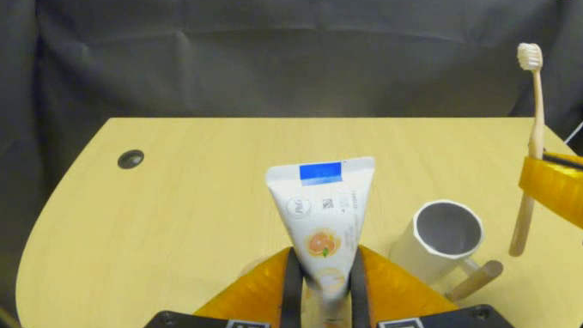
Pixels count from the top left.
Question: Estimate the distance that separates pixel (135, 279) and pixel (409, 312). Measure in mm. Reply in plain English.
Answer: Somewhere around 360 mm.

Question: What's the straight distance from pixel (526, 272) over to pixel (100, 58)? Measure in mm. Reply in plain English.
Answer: Around 1146 mm.

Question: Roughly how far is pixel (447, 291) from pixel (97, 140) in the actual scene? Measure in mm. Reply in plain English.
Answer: Around 749 mm, point to point.

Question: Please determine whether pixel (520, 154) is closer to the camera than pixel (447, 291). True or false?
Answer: false

